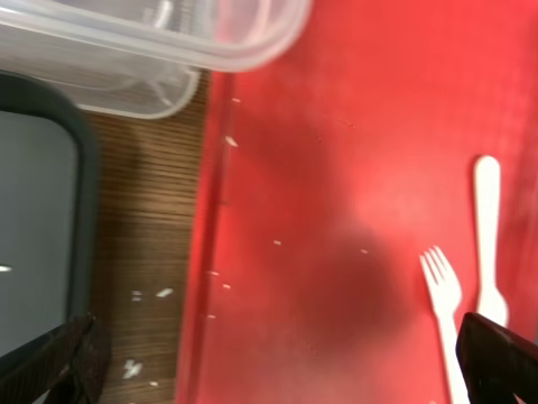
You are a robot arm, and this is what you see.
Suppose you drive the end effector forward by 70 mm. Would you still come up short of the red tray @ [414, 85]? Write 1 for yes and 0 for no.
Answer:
1
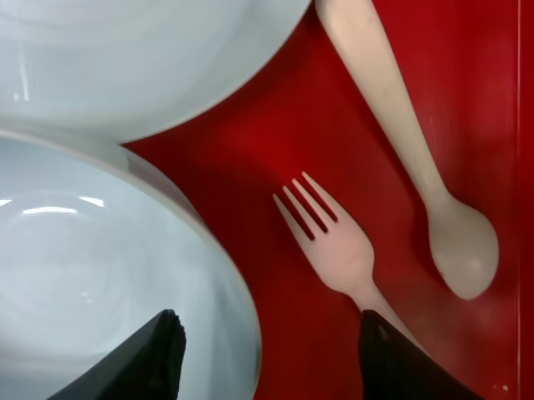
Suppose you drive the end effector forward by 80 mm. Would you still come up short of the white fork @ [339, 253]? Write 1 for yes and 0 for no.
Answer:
0
